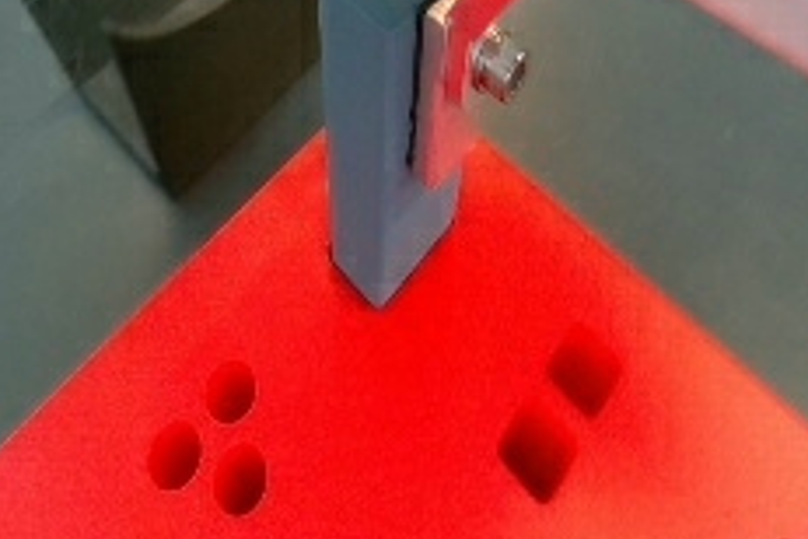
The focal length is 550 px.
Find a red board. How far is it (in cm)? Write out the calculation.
Location: (477, 477)
Edge pixels: (43, 407), (785, 407)
Apparent size = 785 − 43 = 742 px
Real size ≈ 21.8 cm
Distance = focal length × real size / apparent size = 550 × 21.8 / 742 = 16.2 cm
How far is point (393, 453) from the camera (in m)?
0.15
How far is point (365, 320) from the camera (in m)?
0.17
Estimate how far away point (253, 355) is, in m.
0.17
